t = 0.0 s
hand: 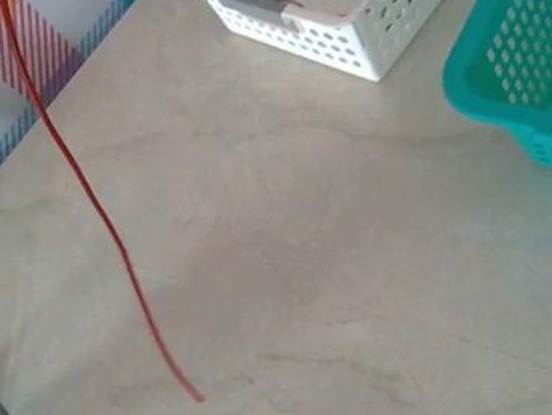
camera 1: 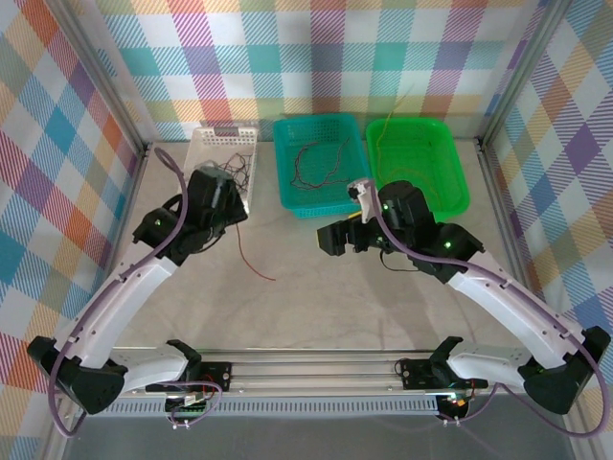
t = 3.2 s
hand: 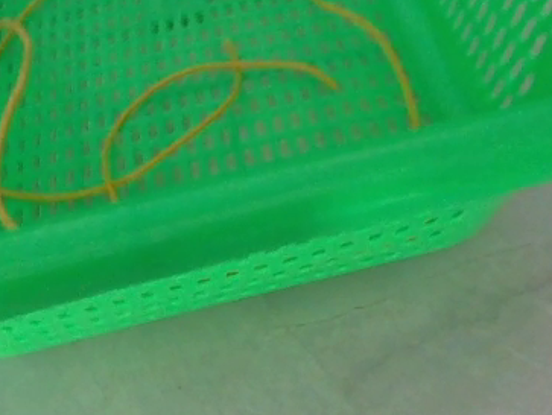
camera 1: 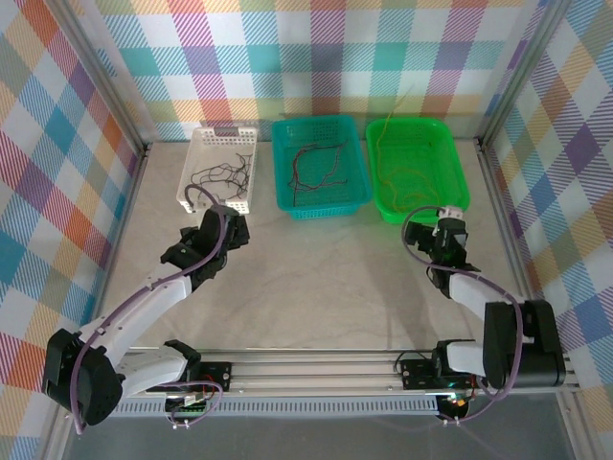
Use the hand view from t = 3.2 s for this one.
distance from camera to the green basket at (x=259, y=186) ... 9.5 cm
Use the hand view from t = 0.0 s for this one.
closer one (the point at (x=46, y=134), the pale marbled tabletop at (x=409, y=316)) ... the pale marbled tabletop at (x=409, y=316)
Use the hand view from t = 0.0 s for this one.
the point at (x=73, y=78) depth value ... 69.2 cm
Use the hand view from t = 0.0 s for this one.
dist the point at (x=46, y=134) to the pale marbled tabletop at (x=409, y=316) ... 46.2 cm
